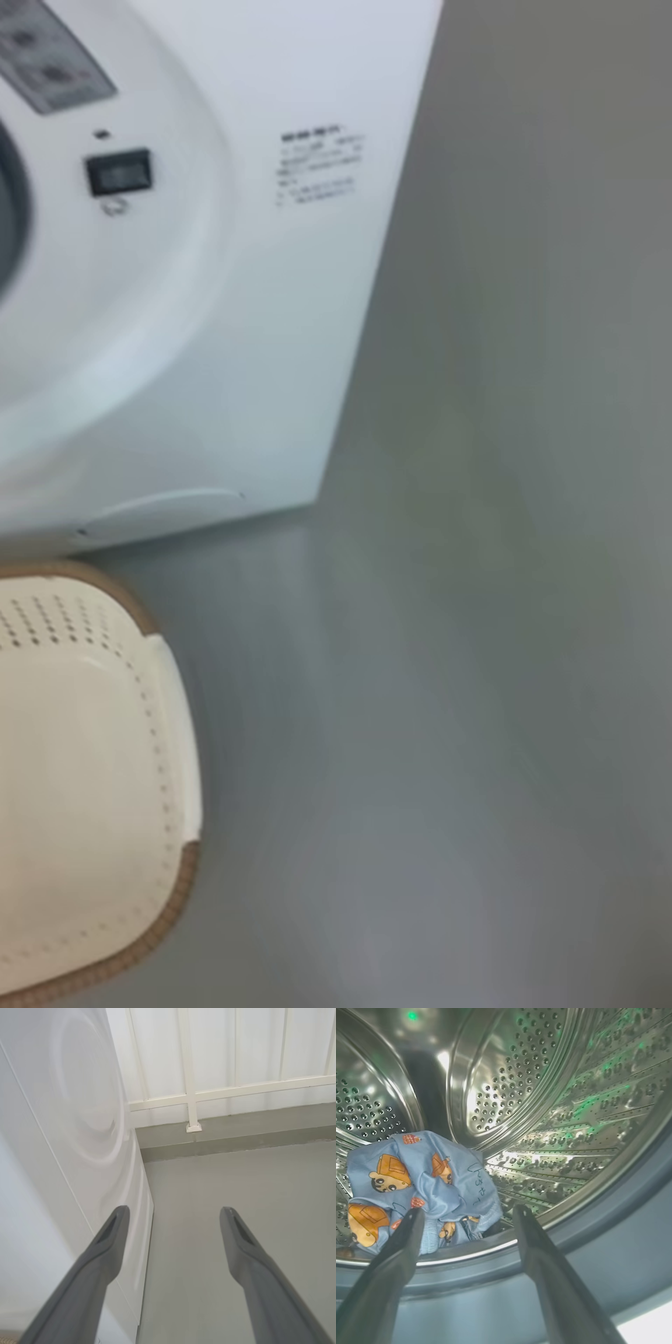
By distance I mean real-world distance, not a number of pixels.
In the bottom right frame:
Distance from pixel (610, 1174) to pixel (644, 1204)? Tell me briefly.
Approximately 37 millimeters.
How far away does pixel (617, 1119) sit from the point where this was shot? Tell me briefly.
Its depth is about 328 millimeters.
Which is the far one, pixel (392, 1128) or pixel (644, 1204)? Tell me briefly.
Pixel (392, 1128) is farther.
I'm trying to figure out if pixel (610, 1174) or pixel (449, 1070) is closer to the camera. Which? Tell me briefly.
Pixel (610, 1174), it seems.
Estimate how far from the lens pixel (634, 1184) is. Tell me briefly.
Depth: 175 millimeters.
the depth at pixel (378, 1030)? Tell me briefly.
I'd say 298 millimeters.
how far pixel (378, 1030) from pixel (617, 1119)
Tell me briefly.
About 348 millimeters apart.
